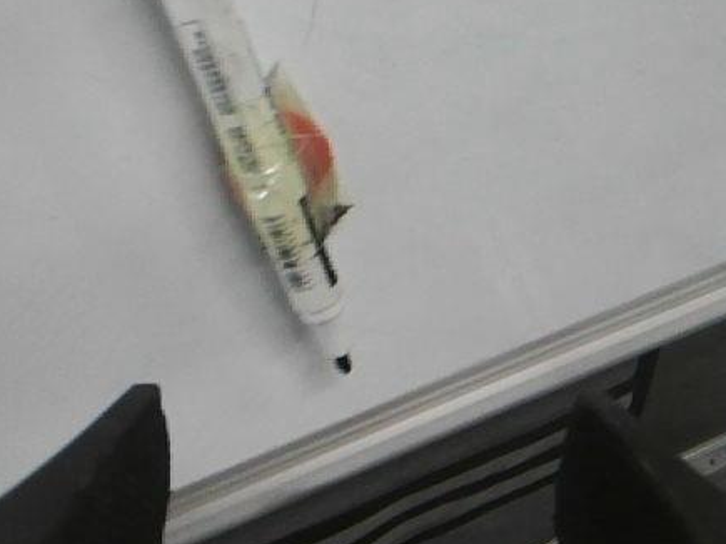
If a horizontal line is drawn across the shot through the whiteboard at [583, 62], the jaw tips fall below it.
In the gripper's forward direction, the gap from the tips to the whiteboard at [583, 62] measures 5.8 inches.
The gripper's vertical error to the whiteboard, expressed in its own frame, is 1.1 inches up.
